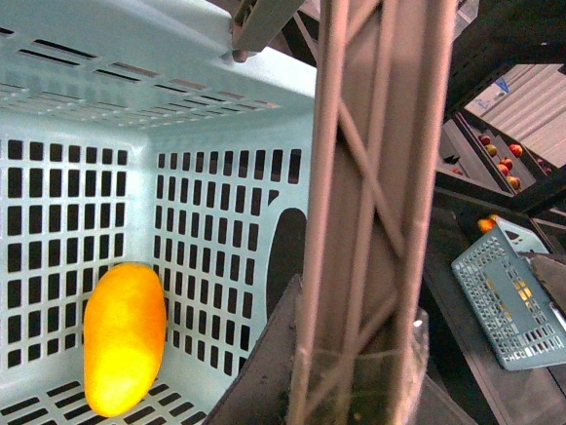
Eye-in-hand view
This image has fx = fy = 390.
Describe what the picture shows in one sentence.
A close-up view past a brownish-pink bar shows a pale basket with slotted walls holding a yellow-orange fruit, with another pale basket and more round fruit-like items in the background at the right.
Camera distance of the mango located at (125, 337)? Report lengths in centimeters. Leave out the unit.
28.8
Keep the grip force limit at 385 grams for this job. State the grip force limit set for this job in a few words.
385 grams
nearer the camera? point (377, 210) or point (71, 93)
point (377, 210)
Compare the depth of point (87, 342) and the basket wall located at (66, 82). Which is farther?
point (87, 342)
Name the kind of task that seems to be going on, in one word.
Sorting
